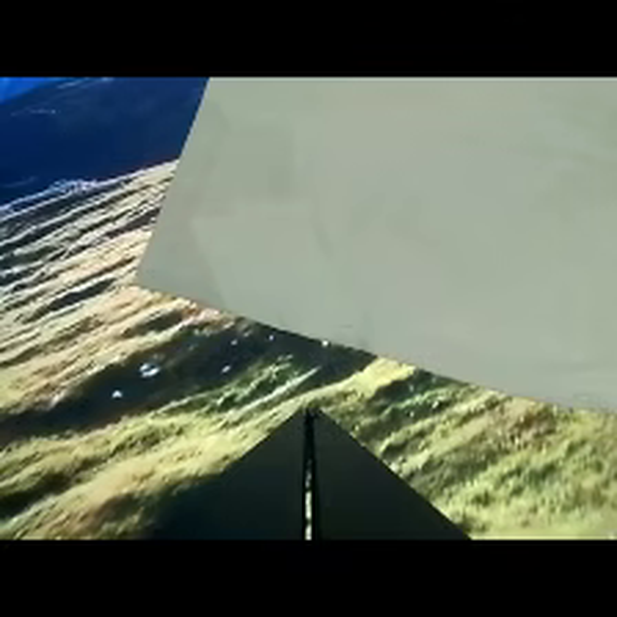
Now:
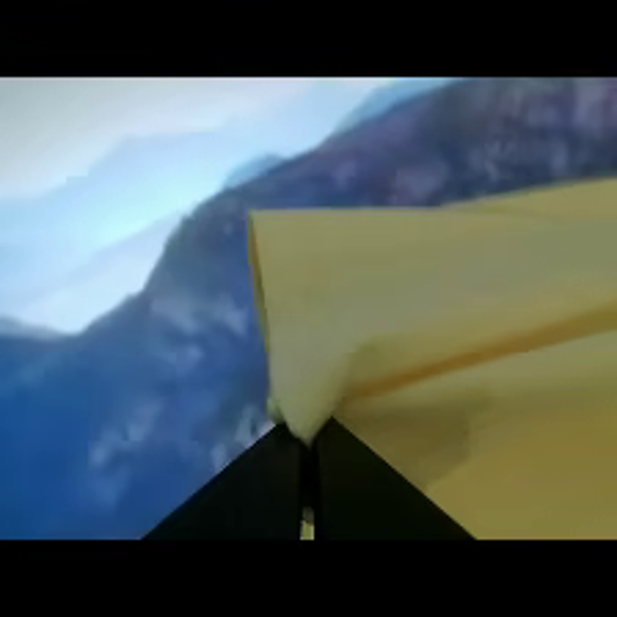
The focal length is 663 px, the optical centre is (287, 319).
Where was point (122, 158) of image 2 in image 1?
out of view
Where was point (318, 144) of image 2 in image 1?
out of view
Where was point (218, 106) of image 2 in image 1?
out of view
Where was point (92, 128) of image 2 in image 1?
out of view
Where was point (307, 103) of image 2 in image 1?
out of view
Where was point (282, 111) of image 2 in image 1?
out of view
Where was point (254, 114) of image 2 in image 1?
out of view
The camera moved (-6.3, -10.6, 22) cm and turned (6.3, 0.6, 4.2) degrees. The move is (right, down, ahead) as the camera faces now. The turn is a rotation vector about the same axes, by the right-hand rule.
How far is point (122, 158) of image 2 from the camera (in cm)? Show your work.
In image 1: out of view, so can't triangulate
Depth by eye ≈ 32.0 cm
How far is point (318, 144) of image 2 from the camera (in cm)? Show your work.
In image 1: out of view, so can't triangulate
Depth by eye ≈ 32.1 cm
